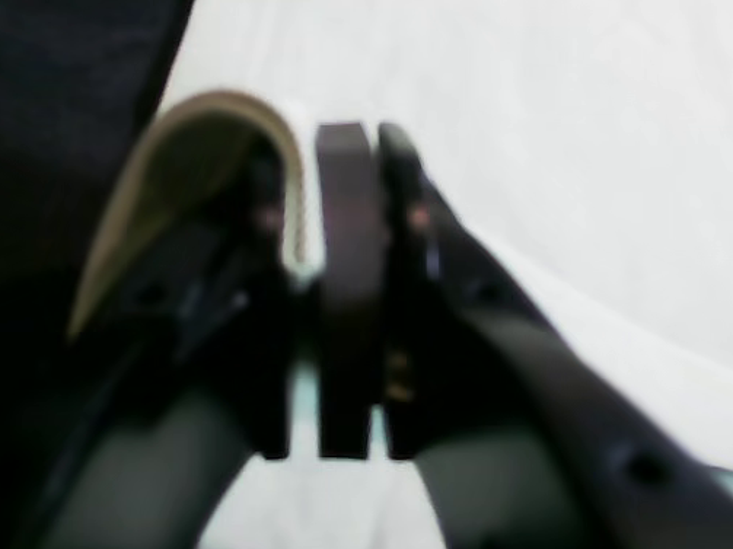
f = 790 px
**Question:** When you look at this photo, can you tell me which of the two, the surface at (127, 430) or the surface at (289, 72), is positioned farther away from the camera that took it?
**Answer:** surface at (289, 72)

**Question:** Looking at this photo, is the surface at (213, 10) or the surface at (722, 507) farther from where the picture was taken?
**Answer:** surface at (213, 10)

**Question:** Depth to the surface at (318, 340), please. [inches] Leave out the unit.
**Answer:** 4.0

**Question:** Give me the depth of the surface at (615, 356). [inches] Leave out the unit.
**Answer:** 8.8

